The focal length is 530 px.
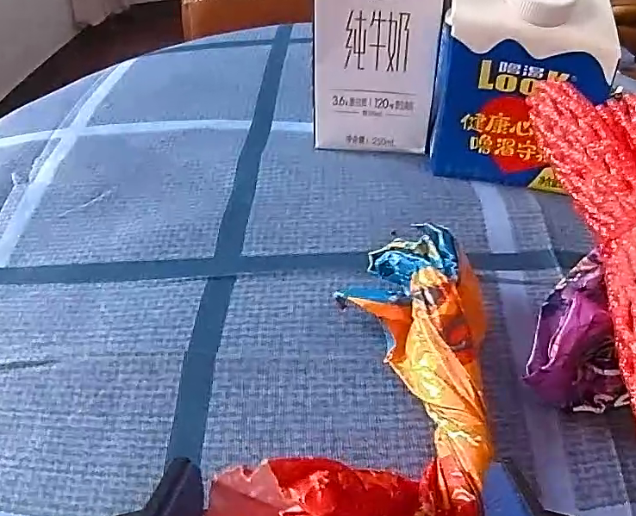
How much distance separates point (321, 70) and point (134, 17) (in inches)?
93.38

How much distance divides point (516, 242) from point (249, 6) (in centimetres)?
85.8

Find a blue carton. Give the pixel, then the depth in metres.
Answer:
[513,111], 0.210 metres

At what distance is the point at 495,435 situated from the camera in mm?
142

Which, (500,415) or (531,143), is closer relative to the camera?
(500,415)

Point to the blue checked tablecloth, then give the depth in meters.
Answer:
(38, 283), 0.190 meters

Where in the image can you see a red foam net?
(634, 251)

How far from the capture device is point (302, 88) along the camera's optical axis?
29.9cm

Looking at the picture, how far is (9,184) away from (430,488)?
241mm

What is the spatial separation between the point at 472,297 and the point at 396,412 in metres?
0.042

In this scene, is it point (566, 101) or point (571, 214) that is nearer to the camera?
point (566, 101)

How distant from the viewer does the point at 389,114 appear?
0.234 metres

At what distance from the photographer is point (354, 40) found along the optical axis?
0.215 m

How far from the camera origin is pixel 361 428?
5.73 inches

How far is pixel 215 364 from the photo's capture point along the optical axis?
0.163 meters

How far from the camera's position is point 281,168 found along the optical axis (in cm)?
24.0

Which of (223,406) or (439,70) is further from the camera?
(439,70)

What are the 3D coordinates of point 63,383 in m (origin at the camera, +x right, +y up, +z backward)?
(-0.084, -0.039, -0.157)

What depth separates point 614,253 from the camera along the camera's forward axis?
0.123m

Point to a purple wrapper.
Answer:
[569, 345]

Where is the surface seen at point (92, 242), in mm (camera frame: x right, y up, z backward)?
(-93, 9, -206)

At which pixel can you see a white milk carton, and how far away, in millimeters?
[378,17], 207 millimeters
